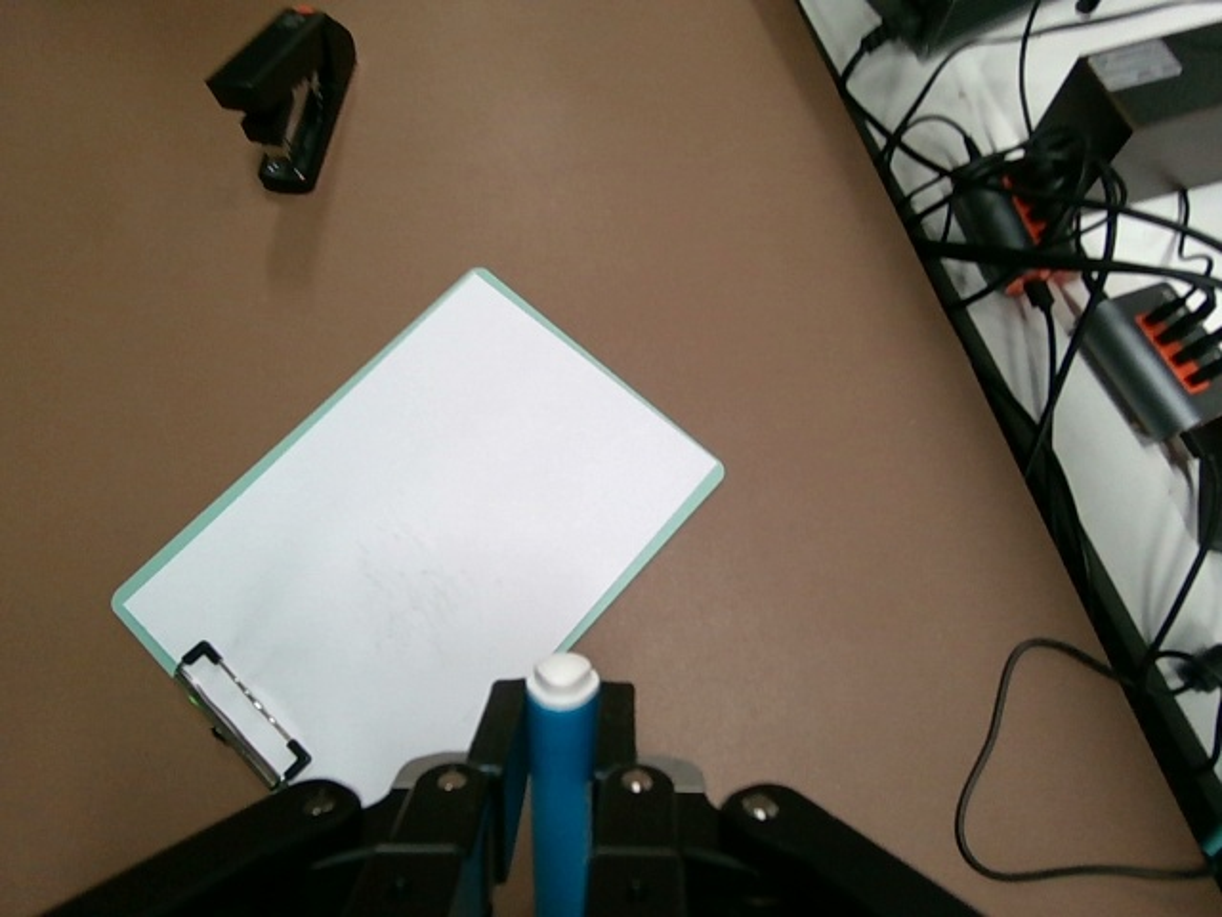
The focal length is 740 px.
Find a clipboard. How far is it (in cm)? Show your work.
Location: (430, 539)
Opposite edges: (220, 731), (614, 375)
Apparent span = sqrt((614 - 220)^2 + (731 - 375)^2) = 531 px
True span: about 30.7 cm
Distance = focal length * true span / apparent span = 740 * 30.7 / 531 = 42.8 cm
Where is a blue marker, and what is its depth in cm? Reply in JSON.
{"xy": [562, 686], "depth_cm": 14.5}
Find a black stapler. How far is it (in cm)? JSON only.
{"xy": [291, 77], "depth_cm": 48.9}
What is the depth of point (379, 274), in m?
0.506
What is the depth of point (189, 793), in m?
0.400
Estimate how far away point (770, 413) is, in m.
0.470
